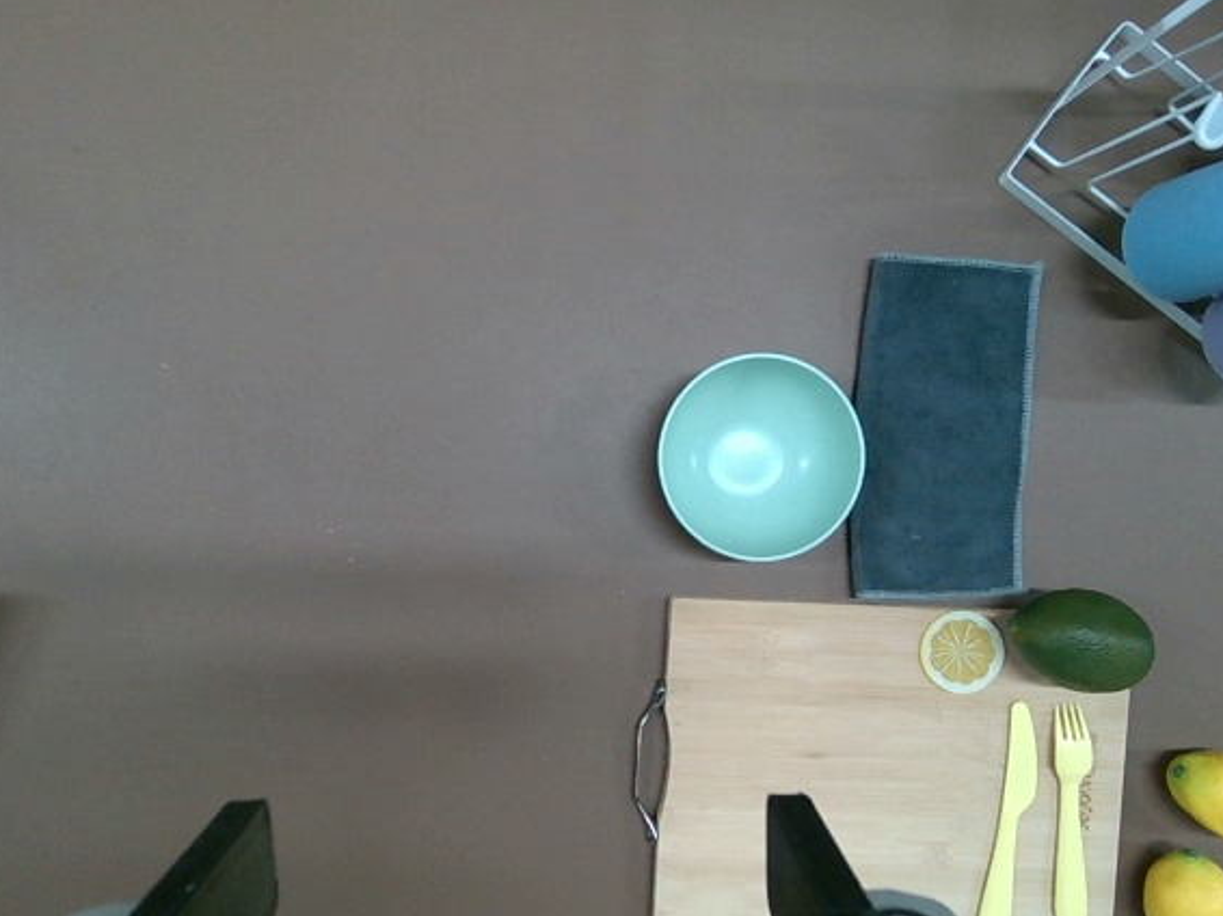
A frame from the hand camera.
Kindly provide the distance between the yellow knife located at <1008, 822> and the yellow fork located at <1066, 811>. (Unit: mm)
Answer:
42 millimetres
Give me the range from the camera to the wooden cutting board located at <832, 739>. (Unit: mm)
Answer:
584 millimetres
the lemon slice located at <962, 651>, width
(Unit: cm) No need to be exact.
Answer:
6 centimetres
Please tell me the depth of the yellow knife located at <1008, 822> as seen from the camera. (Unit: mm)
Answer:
586 millimetres
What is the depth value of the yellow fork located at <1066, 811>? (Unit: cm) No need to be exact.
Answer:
59 centimetres
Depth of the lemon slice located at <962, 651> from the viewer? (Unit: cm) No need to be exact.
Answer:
58 centimetres
